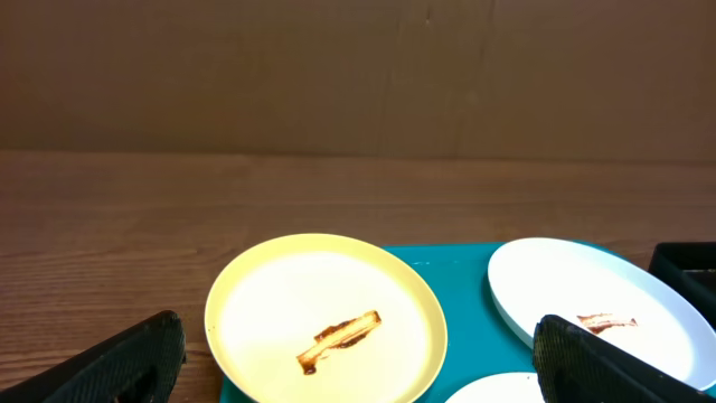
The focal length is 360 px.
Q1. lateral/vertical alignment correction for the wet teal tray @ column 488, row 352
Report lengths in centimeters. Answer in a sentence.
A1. Go 10.5 cm to the right and 16.6 cm down.

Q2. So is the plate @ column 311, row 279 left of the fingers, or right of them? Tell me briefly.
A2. Left.

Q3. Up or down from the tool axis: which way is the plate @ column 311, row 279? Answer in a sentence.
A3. In the end effector's frame, pointing straight at the plate @ column 311, row 279 requires the gripper to move down.

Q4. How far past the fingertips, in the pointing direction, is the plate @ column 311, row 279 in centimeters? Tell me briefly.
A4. Approx. 19.5 cm.

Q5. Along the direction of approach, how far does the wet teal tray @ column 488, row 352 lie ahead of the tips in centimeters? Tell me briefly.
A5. Still 14.0 cm.

